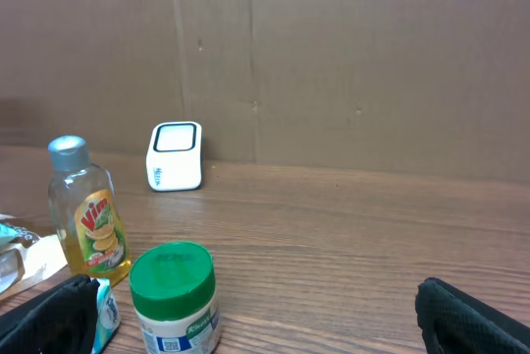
If the camera pans left, does the bottle located at column 89, row 229 leave the frame earlier or later than whatever is at the centre right now?
later
From the camera's own point of view, is the jar toward its left or right?
left
Should a hand pushing the bottle located at column 89, row 229 toward the gripper rest on its left side, camera's view?
yes
